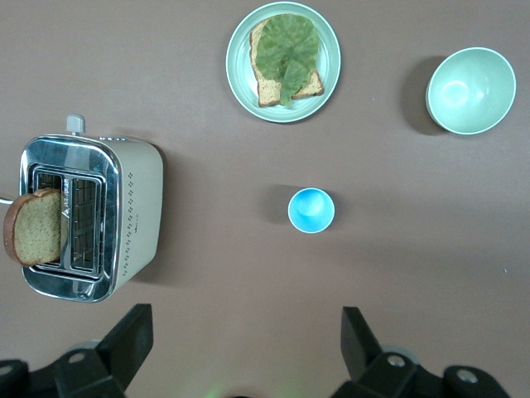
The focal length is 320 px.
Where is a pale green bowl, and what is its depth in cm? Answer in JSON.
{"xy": [469, 89], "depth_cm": 55.2}
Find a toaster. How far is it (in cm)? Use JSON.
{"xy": [137, 208], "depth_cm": 51.5}
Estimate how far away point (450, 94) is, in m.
0.557
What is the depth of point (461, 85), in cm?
55.3
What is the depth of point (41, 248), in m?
0.464
